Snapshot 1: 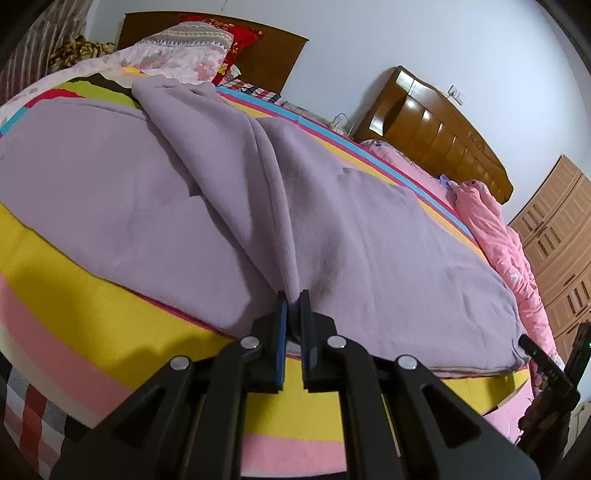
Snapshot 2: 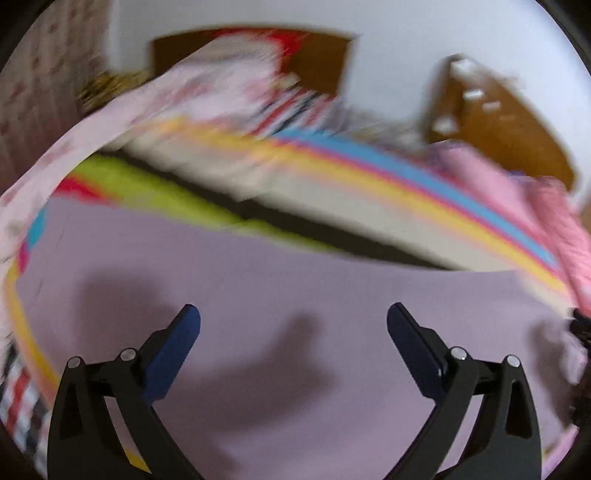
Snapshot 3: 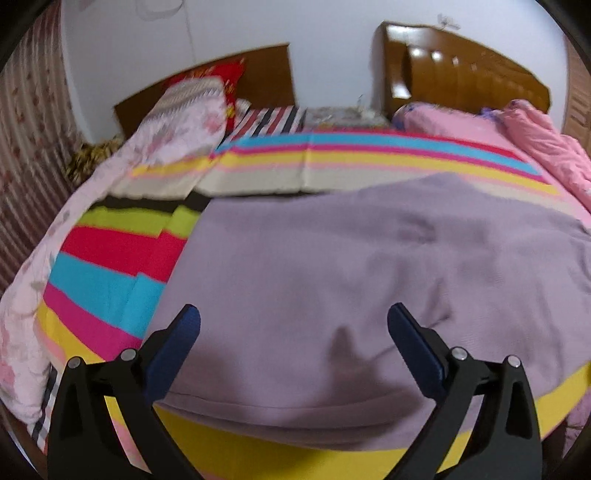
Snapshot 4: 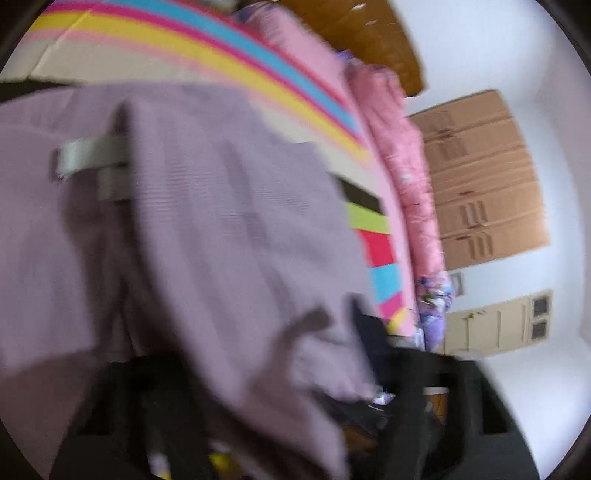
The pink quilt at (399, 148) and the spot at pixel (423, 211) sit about 33.3 centimetres from each other.
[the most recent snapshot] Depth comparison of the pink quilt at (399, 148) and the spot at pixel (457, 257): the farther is the spot at pixel (457, 257).
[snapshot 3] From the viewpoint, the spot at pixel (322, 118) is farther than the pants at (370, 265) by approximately 101.3 centimetres.
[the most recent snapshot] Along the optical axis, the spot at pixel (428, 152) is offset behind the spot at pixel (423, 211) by 125.3 centimetres.
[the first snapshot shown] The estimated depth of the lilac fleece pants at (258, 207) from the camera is 16.3 centimetres.
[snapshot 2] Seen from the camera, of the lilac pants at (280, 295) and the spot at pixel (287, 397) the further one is the lilac pants at (280, 295).
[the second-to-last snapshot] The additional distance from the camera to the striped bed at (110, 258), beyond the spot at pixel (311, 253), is 6.1 centimetres.
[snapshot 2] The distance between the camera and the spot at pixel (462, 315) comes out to 16.4 centimetres.
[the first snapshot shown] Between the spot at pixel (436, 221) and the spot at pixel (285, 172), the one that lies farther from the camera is the spot at pixel (436, 221).
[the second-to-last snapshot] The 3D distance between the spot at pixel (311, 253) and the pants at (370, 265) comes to 4.6 centimetres.
